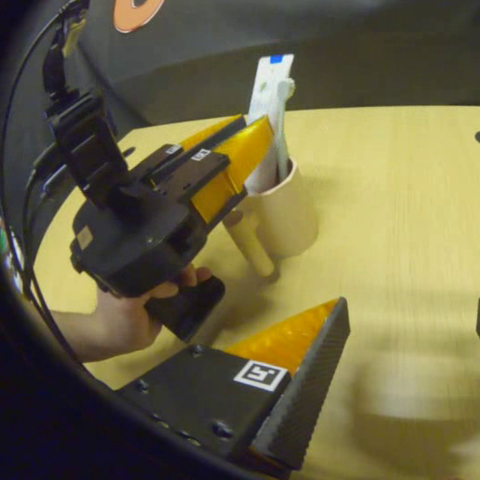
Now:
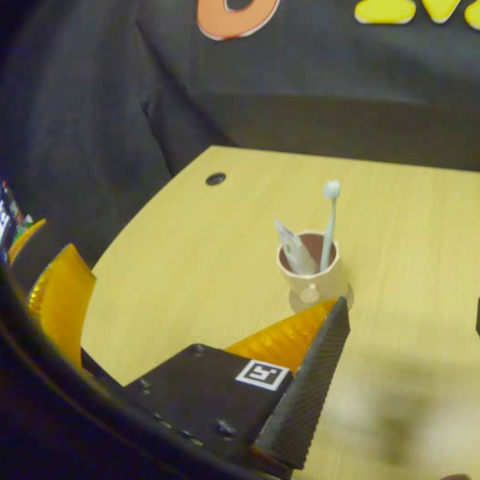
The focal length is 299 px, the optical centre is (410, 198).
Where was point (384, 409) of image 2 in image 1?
hidden
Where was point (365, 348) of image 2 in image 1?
hidden
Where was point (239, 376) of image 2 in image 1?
on the gripper
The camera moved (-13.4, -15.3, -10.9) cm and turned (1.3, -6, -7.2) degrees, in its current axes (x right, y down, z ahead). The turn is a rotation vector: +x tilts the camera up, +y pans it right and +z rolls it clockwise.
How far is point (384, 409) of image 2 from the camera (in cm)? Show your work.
In image 1: hidden, so can't triangulate
Depth by eye ≈ 28.7 cm
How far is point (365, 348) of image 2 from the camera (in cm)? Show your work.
In image 1: hidden, so can't triangulate
Depth by eye ≈ 36.5 cm
